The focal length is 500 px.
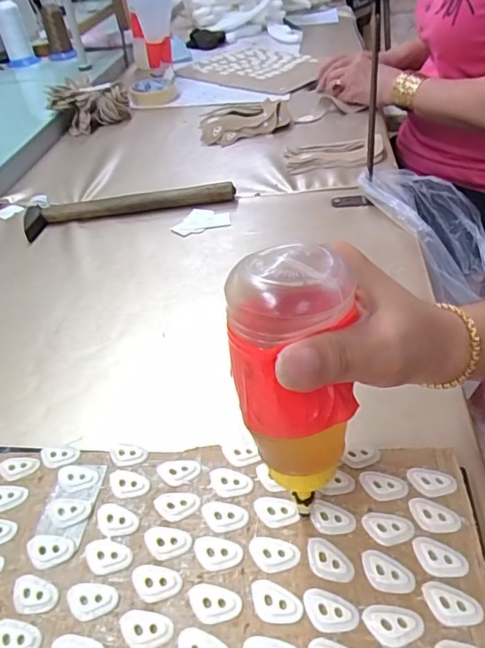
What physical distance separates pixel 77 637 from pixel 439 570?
176 millimetres

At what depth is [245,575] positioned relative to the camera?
0.827 feet

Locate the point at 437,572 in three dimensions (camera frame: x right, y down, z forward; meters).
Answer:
(0.095, 0.121, 0.245)

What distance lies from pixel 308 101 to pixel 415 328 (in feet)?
2.403

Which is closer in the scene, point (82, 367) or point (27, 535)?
point (27, 535)

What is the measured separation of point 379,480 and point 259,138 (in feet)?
1.948

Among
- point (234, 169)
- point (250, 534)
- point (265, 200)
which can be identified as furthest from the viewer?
point (234, 169)

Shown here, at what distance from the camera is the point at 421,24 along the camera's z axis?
0.748m

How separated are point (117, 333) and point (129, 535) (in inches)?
8.14

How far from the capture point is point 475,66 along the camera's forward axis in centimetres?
66.8

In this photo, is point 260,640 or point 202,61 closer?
point 260,640

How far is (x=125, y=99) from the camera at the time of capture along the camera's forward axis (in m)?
0.865

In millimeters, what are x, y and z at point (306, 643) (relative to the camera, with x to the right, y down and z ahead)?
(29, 144, 227)

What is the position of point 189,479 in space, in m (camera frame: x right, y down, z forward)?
(-0.031, 0.091, 0.296)

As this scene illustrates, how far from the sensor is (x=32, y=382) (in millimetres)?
407

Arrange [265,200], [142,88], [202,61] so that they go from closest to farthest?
[265,200] < [142,88] < [202,61]

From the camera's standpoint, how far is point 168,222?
0.584m

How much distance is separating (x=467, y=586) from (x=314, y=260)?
174 mm

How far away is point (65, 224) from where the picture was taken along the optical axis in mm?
604

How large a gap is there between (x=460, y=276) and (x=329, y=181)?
0.194m

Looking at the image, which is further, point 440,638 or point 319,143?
point 319,143

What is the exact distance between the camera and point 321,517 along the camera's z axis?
0.885 ft

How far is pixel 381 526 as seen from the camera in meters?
0.263
